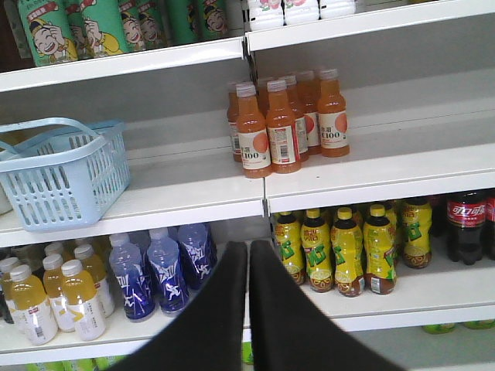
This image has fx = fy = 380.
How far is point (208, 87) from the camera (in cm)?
101.2
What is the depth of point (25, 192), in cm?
69.9
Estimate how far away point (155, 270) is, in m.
0.876
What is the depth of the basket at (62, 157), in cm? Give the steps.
True span: about 20.8 cm
Endpoints: (57, 117), (71, 228)
Span in pixels = sqrt((71 - 57)^2 + (228 - 117)^2) = 112 px
Depth = focal length * true span / span in pixels = 380 * 20.8 / 112 = 70.6 cm
